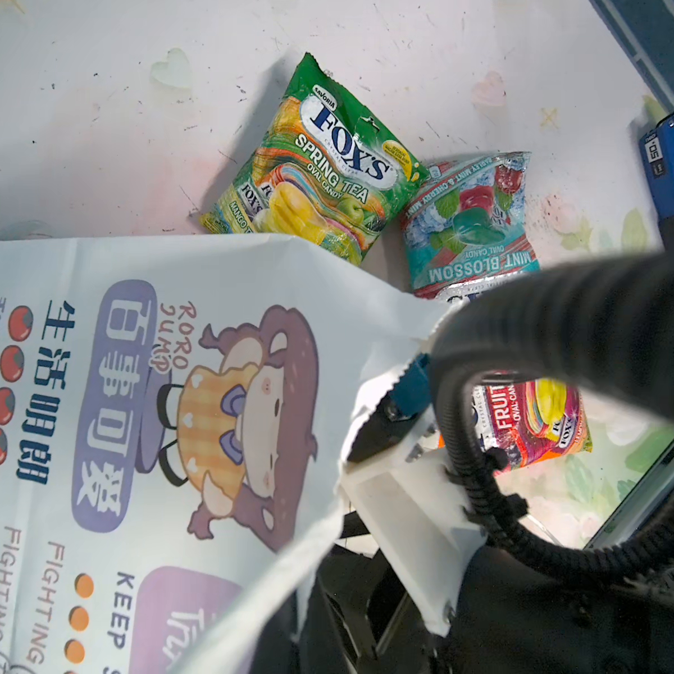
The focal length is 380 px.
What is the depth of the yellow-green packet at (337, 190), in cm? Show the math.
Actual size ~ 11.5 cm
Edge pixels: (261, 143), (388, 222)
Apparent size = sqrt((388 - 261)**2 + (222 - 143)**2) = 150 px
Depth = focal length * actual size / apparent size = 380 * 11.5 / 150 = 29.1 cm
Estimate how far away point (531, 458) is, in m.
0.32
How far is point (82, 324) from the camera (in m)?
0.15
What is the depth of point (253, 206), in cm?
28.9
